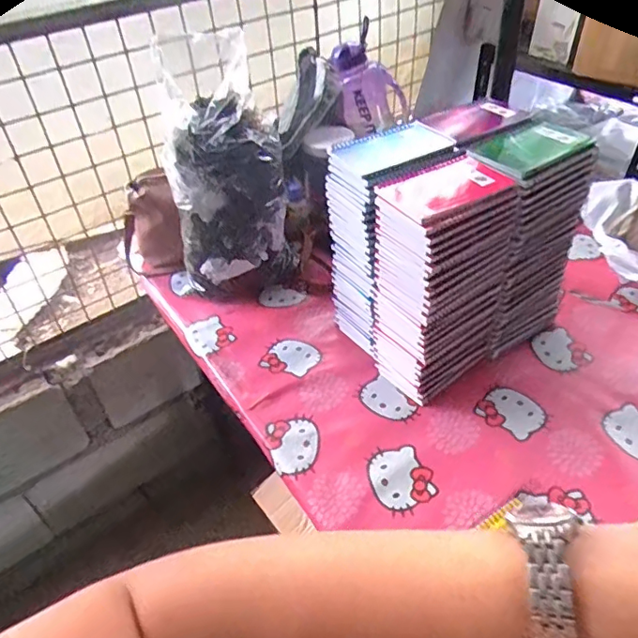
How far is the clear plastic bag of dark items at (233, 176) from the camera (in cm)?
85.6
